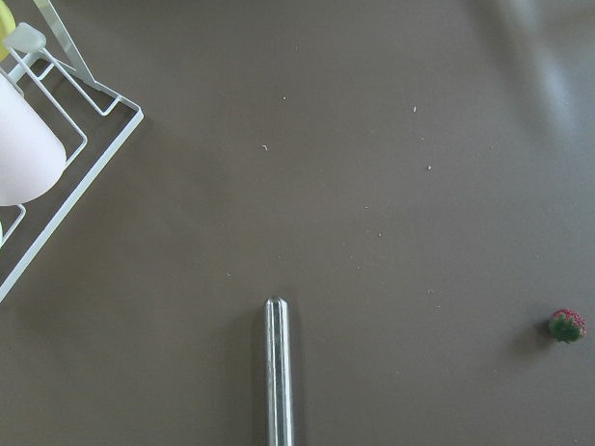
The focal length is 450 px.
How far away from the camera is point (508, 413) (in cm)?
42.0

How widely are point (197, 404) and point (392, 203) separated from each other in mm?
269

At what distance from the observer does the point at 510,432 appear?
1.362 ft

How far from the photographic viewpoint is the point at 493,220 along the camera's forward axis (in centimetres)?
47.6

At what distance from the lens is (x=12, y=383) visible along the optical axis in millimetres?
380

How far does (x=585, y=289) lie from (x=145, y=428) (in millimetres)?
451

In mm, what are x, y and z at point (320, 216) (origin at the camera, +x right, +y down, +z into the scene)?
(24, -7, 455)

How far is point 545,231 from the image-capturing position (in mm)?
479

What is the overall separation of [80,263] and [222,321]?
5.55 inches

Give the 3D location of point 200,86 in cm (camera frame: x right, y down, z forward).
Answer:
(-10.4, -14.7, 48.1)

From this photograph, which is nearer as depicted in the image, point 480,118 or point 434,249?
point 434,249

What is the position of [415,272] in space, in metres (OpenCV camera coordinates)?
(0.118, 0.049, 0.449)

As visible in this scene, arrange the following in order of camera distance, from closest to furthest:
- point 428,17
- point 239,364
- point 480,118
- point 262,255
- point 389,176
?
point 239,364
point 262,255
point 389,176
point 480,118
point 428,17

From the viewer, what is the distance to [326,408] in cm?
40.3

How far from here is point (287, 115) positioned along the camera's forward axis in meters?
0.483

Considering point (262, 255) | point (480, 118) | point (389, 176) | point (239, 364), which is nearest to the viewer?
point (239, 364)

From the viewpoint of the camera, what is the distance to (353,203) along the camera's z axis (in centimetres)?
46.3

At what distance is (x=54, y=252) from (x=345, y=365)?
0.288 meters

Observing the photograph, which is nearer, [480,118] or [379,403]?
[379,403]

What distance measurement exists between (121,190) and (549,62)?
51.9 cm

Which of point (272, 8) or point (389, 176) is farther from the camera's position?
point (272, 8)

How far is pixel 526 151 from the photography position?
0.505 meters

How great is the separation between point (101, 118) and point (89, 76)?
0.137ft
